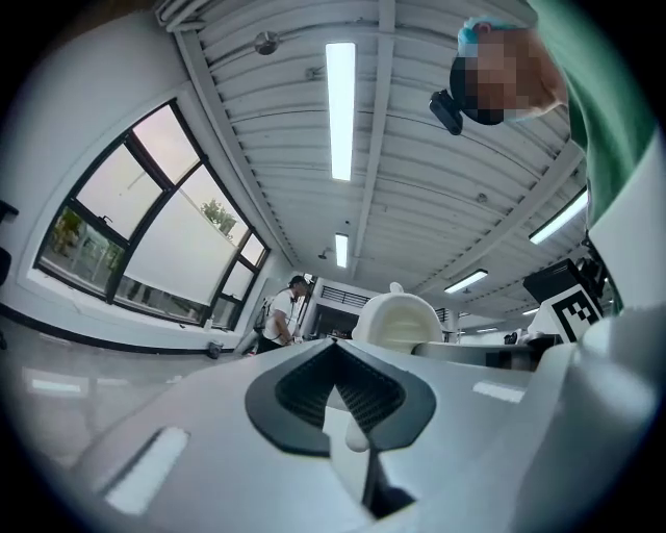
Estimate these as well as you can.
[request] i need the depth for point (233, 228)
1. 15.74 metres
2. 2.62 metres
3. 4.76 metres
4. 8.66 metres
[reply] 2
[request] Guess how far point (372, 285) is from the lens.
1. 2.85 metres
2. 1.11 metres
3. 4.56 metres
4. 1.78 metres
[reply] 3
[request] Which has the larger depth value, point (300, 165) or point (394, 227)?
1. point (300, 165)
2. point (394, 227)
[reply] 2
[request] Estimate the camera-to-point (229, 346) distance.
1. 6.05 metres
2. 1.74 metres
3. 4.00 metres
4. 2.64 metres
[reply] 4
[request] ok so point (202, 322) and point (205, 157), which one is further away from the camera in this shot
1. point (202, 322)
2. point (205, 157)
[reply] 1
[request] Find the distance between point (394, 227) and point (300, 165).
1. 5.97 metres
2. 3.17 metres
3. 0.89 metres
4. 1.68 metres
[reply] 4
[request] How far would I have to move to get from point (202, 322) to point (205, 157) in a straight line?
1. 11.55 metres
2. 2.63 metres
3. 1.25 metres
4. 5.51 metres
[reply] 2
